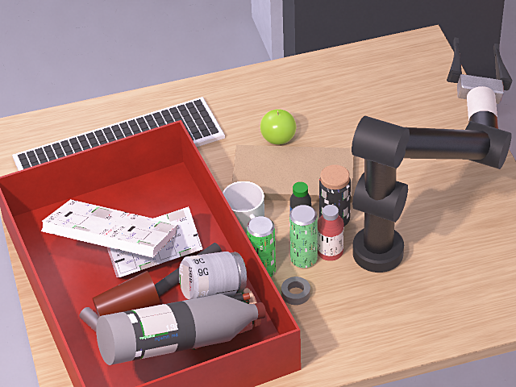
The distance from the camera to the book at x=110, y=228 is 2.9 meters.
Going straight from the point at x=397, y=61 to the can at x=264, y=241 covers 0.7 meters.
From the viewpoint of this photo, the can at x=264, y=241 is 2.9 meters away.
